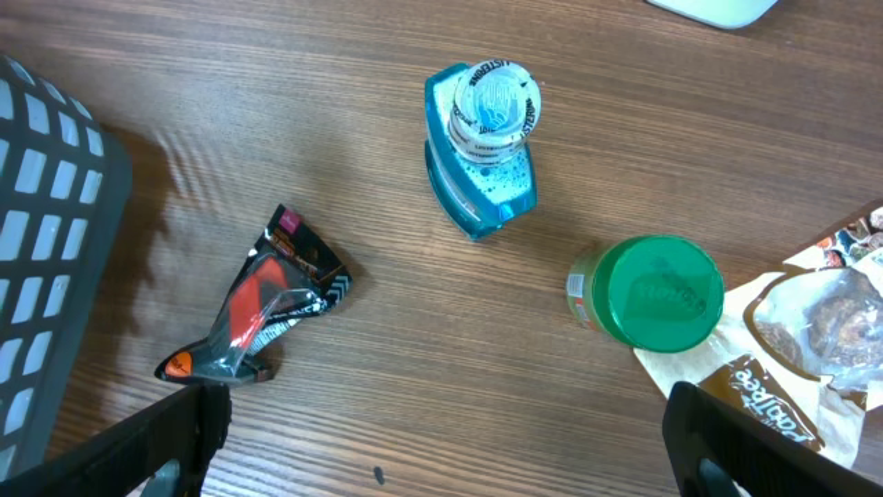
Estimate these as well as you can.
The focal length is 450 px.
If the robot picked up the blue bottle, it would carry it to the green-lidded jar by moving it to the right in the frame.
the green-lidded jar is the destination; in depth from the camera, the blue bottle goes farther
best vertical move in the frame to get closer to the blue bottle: up
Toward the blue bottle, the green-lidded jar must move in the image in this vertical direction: up.
